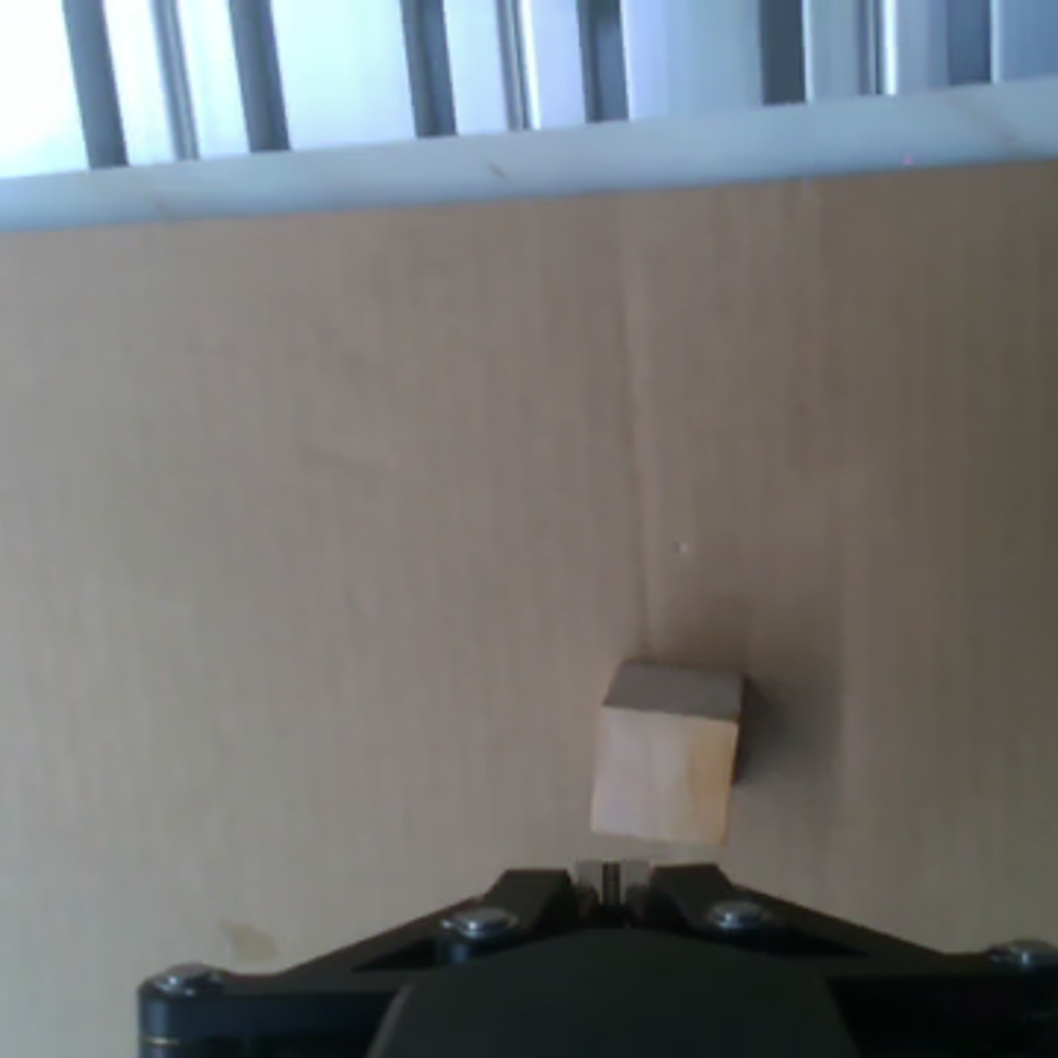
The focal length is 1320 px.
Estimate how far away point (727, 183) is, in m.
0.285
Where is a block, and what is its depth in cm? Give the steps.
Location: (674, 706)
Opposite edges: (654, 839), (677, 668)
Apparent span = sqrt((677 - 654)**2 + (839 - 668)**2) = 173 px
Actual span ~ 3.9 cm
Distance = focal length * actual span / apparent span = 1320 * 3.9 / 173 = 29.8 cm
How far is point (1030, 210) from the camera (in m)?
0.279
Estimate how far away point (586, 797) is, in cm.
31.9
